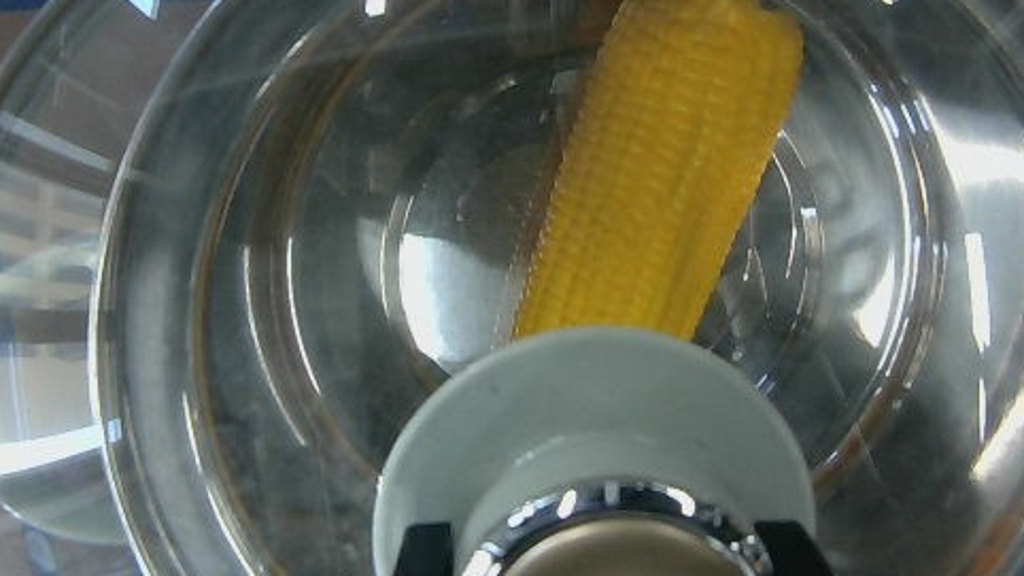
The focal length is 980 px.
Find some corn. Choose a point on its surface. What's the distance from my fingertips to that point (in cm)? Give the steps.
Where the fingertips would meet: pixel (604, 575), depth ≈ 16.0 cm
Corn: pixel (691, 83), depth ≈ 23.8 cm
Ahead = object depth - fingertip depth = 23.8 - 16.0 = 7.8 cm
Right of the fingertips ≈ 2.6 cm
Down from the fingertips ≈ -9.0 cm
Distance = √(ahead² + right² + down²) = √(7.8² + 2.6² + (-9.0)²) = 12.2 cm
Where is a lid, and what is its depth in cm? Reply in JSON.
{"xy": [234, 217], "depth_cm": 22.8}
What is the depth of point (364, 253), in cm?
27.8
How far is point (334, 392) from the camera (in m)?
0.272
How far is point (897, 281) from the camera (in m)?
0.291
